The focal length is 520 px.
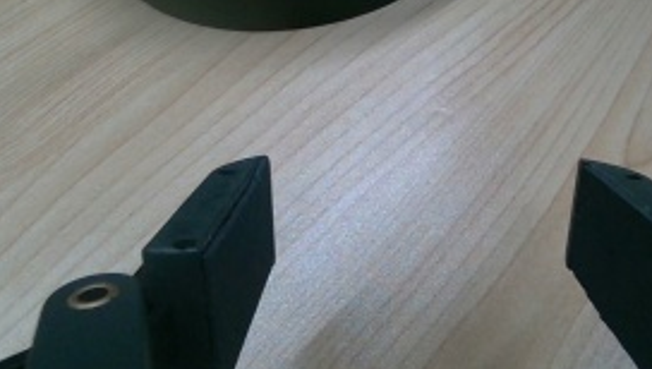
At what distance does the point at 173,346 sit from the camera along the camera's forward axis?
7.1 cm

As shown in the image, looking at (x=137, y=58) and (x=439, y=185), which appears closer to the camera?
(x=439, y=185)

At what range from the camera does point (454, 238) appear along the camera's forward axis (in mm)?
132

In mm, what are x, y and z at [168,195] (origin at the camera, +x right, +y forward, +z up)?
(-43, 149, -3)

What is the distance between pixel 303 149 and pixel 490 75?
63mm

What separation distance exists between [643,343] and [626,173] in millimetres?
28

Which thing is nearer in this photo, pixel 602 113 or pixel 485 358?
pixel 485 358

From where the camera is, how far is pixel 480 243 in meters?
0.13

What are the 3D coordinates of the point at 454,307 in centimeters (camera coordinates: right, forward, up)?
(3.1, 12.3, -2.9)

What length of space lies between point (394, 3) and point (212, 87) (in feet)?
0.23

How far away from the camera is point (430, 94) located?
158 millimetres

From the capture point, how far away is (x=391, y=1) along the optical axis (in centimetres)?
18.1

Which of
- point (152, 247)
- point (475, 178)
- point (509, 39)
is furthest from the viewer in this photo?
point (509, 39)

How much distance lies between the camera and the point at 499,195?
0.449 ft

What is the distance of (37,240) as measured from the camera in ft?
0.48

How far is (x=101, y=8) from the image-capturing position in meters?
0.20

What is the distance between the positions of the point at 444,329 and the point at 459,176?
0.141 feet

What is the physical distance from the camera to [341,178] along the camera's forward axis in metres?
0.15

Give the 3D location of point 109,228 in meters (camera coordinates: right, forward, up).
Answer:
(-0.058, 0.146, -0.012)

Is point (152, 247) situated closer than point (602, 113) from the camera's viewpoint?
Yes

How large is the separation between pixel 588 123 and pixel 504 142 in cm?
2.6

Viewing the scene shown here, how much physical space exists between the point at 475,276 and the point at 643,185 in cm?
5.3

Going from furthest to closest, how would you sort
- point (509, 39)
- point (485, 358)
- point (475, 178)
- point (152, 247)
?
1. point (509, 39)
2. point (475, 178)
3. point (485, 358)
4. point (152, 247)
